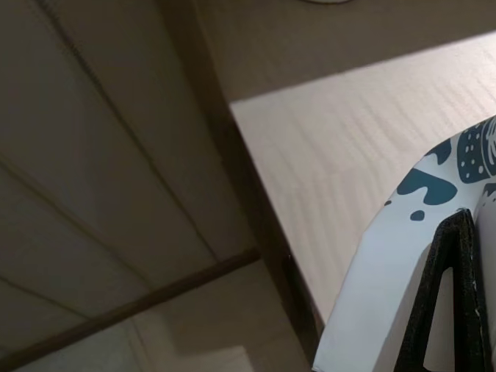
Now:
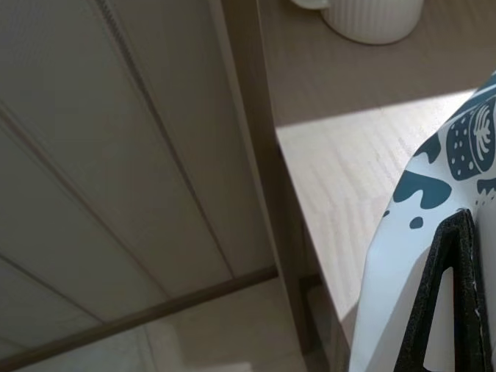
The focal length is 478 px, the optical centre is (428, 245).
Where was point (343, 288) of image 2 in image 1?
[318, 272]
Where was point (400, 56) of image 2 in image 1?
[360, 15]
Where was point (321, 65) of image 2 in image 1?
[274, 31]
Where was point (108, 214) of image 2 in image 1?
[74, 208]
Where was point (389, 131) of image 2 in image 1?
[353, 97]
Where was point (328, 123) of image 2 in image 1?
[287, 93]
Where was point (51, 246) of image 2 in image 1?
[18, 247]
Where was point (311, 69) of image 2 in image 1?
[263, 36]
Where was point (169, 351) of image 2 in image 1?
[160, 341]
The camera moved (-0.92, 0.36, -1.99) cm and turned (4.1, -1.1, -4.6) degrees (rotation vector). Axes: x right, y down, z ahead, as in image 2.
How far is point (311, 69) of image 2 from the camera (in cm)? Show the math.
Match in image 1: (263, 36)
Lens distortion: small
Without the rotation = (263, 36) rotated by (-4.1, 1.1, 4.6) degrees = (293, 65)
Disparity in x = 293 - 311 = -18 px
Pixels from centre = 293 - 428 = -135 px
Depth = (focal length · move right - pixels from centre · move ahead) / disparity = (478 · (-0.92) - (-135) · (-1.99)) / (-18) = (-439.76 - 268.65) / (-18) = -708.41 / (-18) = 39.4 cm
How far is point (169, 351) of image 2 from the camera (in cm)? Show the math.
Match in image 1: (160, 341)
Lens distortion: small
Without the rotation = (160, 341) rotated by (-4.1, 1.1, 4.6) degrees = (160, 354)
Disparity in x = 160 - 169 = -9 px, too small to triangulate
Estimated depth ≈ 100.9 cm
